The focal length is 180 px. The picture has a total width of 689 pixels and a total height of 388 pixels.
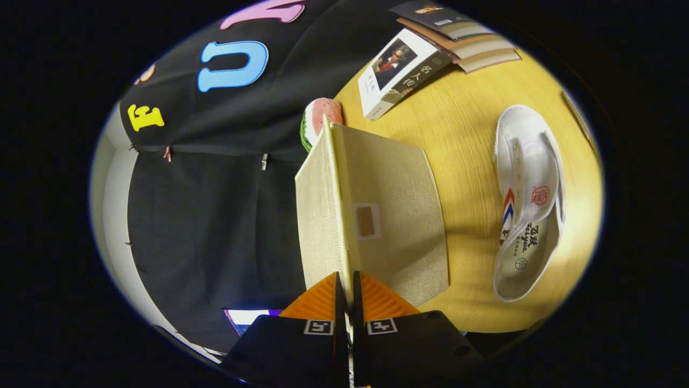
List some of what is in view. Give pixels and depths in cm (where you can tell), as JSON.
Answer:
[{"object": "white canvas shoe", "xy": [527, 199]}, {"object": "wood-grain counter", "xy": [462, 118], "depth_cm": 20.9}]

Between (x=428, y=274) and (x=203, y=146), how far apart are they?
128.0 cm

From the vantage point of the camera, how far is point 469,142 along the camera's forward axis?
20.9cm

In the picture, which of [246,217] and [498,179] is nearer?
[498,179]

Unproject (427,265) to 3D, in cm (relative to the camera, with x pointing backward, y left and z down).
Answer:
(-20.4, -10.4, 9.8)

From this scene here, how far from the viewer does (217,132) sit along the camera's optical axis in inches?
28.13

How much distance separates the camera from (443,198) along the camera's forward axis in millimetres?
260

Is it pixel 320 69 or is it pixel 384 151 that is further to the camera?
pixel 320 69

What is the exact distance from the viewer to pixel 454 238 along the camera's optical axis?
0.241 meters

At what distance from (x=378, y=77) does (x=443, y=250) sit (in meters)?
0.415

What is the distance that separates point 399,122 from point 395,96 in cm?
6.7

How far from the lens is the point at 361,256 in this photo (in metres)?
0.155

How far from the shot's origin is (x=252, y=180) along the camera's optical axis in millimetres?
972

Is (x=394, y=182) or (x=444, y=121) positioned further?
(x=444, y=121)

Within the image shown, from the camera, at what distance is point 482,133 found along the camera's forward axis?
0.186 metres

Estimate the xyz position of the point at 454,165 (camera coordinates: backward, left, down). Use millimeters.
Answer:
(-238, -164, -64)

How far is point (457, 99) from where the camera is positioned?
0.673 feet

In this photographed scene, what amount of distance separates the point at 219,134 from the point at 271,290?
44.24 inches
